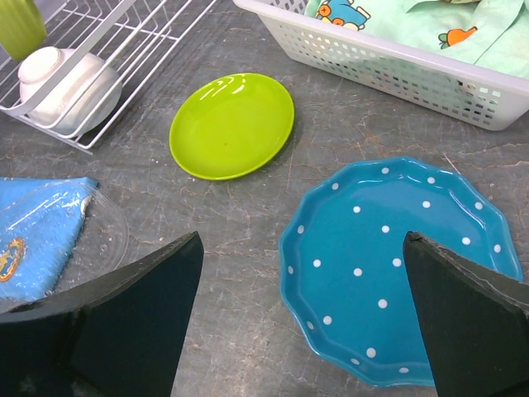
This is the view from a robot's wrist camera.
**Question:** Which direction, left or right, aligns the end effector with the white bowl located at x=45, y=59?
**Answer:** left

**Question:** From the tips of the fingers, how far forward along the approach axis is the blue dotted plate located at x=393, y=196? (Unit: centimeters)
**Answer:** around 13.4 cm

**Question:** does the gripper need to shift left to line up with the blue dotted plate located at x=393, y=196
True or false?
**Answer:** false

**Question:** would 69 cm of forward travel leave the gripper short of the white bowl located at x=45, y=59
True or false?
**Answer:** false

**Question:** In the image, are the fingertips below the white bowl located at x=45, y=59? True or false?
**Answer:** true

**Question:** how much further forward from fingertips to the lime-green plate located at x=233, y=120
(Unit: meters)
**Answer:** around 0.261 m

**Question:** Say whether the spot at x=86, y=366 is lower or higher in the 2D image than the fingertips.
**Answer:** lower

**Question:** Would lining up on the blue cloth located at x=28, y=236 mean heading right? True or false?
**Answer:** false

